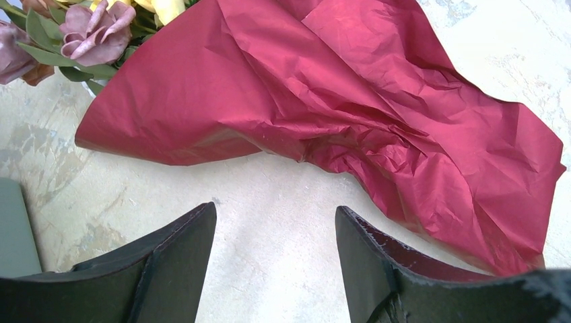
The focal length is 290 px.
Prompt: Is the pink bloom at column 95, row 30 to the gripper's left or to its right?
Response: left

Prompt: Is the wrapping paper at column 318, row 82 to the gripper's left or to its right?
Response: right

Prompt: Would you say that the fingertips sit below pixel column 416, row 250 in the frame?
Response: no

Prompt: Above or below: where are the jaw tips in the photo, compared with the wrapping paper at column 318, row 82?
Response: below

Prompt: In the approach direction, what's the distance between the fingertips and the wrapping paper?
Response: 0.099 m

